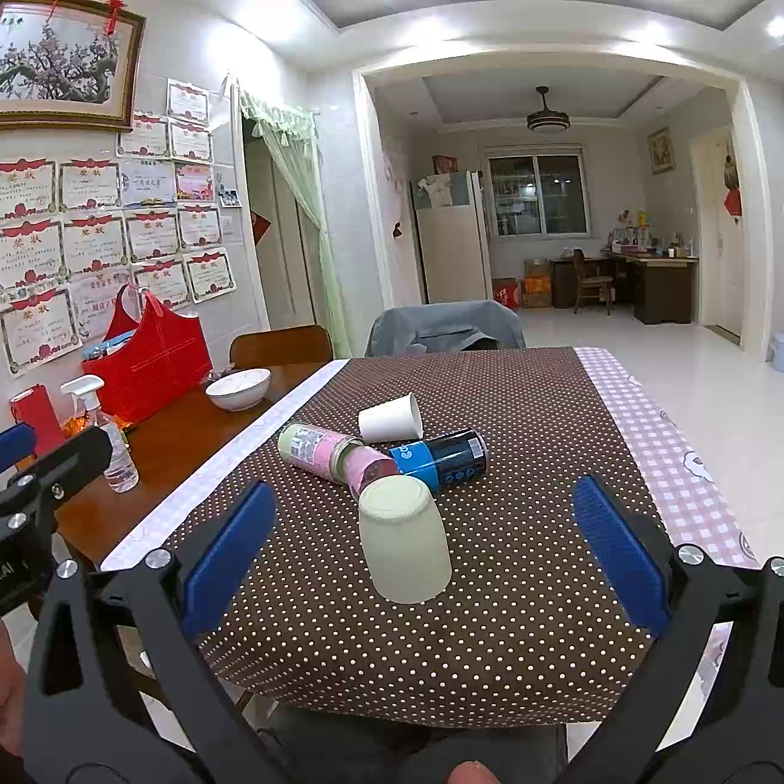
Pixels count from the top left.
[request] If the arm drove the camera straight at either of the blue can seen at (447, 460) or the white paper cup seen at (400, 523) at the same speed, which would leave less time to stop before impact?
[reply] the white paper cup
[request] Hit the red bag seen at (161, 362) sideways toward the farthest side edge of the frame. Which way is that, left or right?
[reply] right
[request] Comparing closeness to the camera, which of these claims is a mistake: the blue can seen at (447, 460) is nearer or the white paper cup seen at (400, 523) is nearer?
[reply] the blue can is nearer
